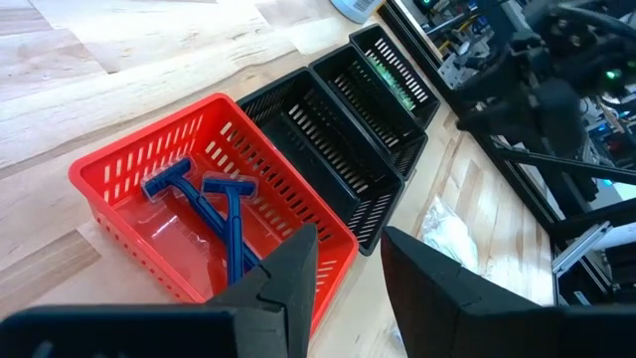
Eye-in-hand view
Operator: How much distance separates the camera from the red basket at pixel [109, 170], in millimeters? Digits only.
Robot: 171
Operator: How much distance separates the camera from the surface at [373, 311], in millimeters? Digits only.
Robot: 293
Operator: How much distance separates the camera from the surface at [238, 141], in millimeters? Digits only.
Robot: 238
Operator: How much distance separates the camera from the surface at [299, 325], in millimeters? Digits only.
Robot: 73
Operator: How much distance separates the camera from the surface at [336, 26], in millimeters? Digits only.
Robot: 515
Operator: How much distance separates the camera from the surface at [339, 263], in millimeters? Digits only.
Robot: 228
